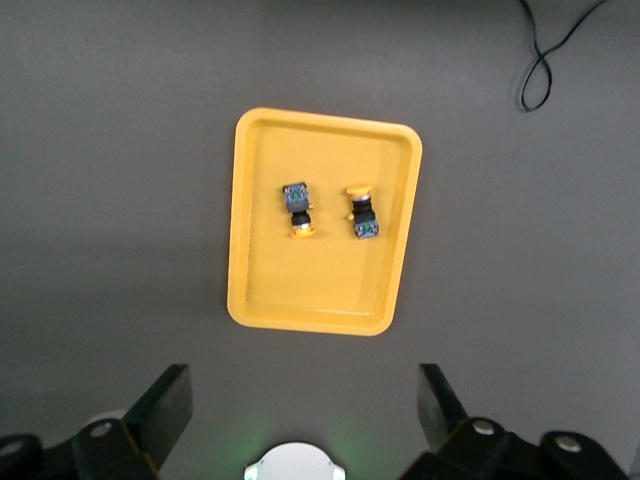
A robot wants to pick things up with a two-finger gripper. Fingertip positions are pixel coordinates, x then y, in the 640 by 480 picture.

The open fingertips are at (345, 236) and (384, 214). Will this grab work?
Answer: Yes

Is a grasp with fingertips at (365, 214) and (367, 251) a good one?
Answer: No

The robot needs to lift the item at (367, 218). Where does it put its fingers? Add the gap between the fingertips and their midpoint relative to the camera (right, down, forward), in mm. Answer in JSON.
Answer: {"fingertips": [[338, 217], [380, 202]], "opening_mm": 67, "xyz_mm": [56, -48, 596]}

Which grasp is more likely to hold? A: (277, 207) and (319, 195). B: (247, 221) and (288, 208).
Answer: A

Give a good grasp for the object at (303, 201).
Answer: [[282, 212], [319, 202]]

